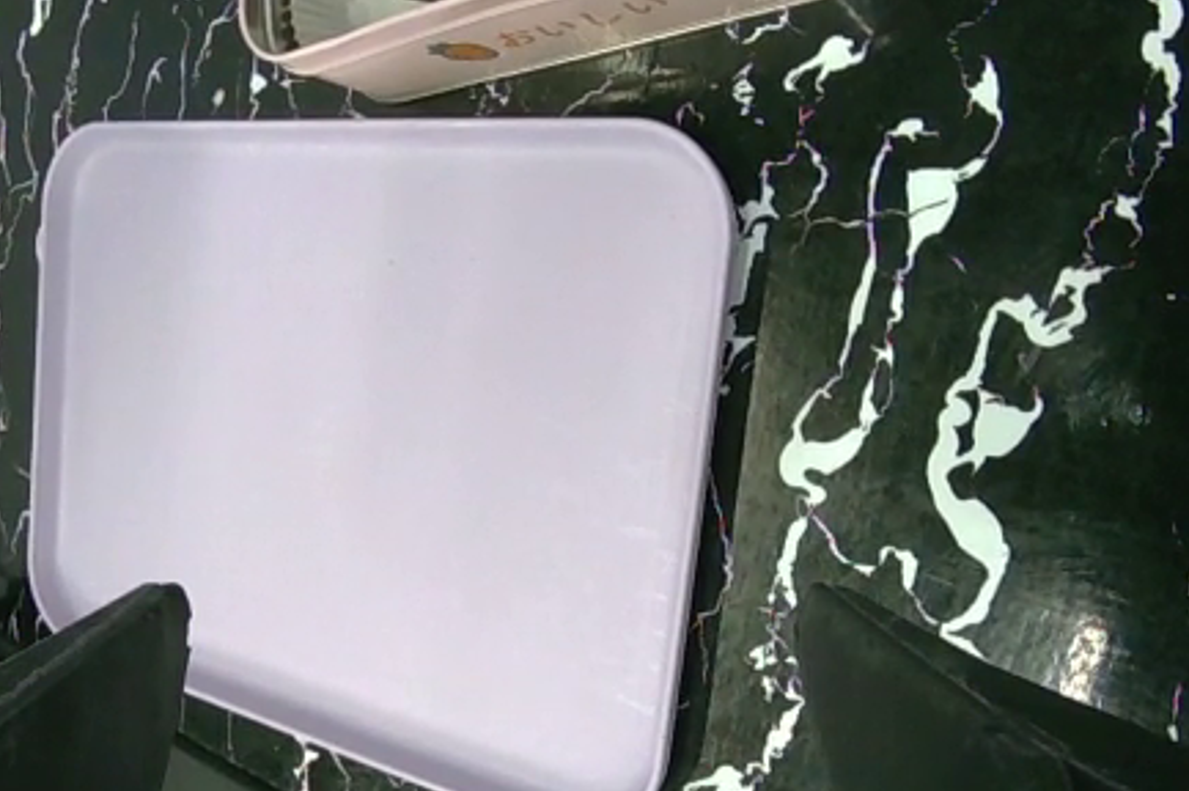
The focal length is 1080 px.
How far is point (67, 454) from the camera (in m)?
0.472
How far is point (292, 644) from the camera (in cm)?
41.1
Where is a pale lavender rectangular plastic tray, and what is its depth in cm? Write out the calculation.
Position in the image: (377, 388)
Edges: (366, 762), (391, 122)
Span in the image = √((391 − 366)² + (762 − 122)²) = 640 px
Actual span ≈ 22.4 cm
Depth = focal length × actual span ÷ span in the image = 1080 × 22.4 ÷ 640 = 37.8 cm
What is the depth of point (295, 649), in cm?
41.0
